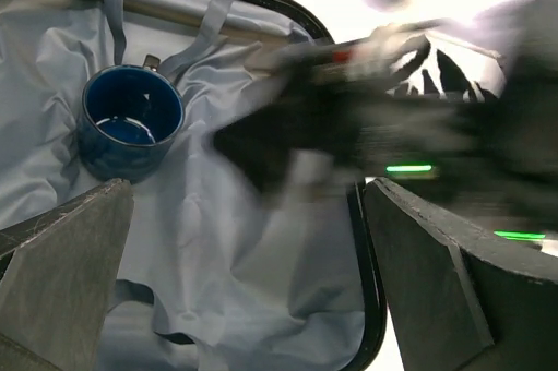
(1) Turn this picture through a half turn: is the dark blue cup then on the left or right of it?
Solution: right
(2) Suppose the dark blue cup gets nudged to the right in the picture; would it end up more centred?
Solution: yes
